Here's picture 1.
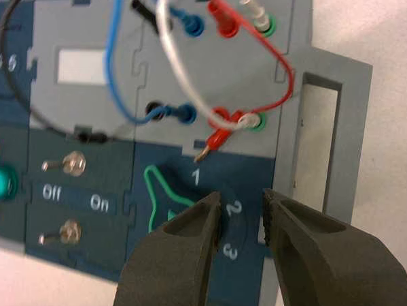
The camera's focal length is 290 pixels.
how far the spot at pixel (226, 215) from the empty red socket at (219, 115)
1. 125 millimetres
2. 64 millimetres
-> 2. 64 millimetres
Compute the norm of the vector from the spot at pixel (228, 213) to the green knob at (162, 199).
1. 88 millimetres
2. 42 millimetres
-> 2. 42 millimetres
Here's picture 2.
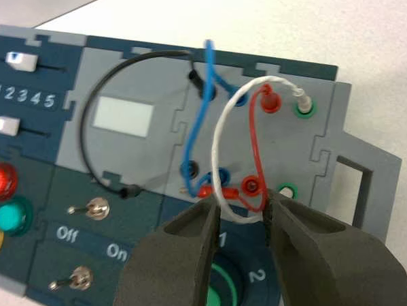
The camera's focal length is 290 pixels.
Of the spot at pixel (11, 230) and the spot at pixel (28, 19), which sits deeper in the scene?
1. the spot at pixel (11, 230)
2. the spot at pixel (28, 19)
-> 2. the spot at pixel (28, 19)
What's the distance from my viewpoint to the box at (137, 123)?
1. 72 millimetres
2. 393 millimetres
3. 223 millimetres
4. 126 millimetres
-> 3. 223 millimetres
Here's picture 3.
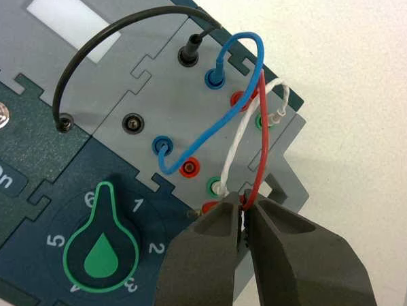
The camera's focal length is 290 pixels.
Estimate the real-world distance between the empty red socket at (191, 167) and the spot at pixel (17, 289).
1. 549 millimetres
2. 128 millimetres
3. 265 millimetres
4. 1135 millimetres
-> 2. 128 millimetres
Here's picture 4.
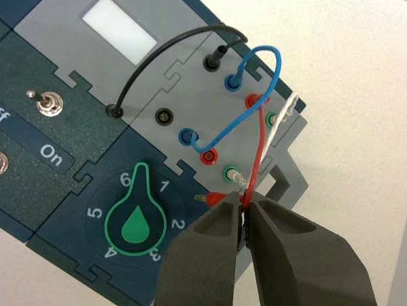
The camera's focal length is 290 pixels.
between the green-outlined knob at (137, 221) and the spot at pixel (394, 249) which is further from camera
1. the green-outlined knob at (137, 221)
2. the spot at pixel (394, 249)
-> 2. the spot at pixel (394, 249)
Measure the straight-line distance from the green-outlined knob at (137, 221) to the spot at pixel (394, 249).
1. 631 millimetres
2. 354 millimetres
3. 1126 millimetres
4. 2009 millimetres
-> 2. 354 millimetres
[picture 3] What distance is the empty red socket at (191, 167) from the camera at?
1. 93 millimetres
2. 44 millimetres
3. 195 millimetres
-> 3. 195 millimetres
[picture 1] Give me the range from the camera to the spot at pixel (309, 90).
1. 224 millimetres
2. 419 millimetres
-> 1. 224 millimetres
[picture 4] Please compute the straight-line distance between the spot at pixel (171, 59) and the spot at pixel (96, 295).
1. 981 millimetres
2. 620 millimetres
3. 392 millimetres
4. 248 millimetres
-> 4. 248 millimetres
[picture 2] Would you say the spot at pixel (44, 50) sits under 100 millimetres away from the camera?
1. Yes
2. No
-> 2. No
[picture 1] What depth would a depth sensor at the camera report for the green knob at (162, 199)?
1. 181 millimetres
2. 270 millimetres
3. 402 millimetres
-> 1. 181 millimetres
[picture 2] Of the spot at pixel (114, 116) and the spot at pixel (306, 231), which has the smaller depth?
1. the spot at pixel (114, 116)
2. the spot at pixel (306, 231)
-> 2. the spot at pixel (306, 231)
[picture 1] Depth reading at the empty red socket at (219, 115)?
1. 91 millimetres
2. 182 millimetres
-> 2. 182 millimetres
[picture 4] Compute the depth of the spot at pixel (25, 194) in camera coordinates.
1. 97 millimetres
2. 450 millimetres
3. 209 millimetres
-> 3. 209 millimetres
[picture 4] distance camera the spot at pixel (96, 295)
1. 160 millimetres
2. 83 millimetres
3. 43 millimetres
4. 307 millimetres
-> 4. 307 millimetres
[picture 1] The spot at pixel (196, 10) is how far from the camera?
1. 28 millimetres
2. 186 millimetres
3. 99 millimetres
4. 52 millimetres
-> 2. 186 millimetres
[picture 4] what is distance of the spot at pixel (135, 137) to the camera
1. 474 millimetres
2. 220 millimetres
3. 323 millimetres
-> 2. 220 millimetres
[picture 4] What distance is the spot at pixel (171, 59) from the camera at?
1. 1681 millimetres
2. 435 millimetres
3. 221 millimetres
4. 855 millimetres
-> 3. 221 millimetres
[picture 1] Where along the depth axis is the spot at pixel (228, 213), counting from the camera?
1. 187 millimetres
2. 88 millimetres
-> 1. 187 millimetres
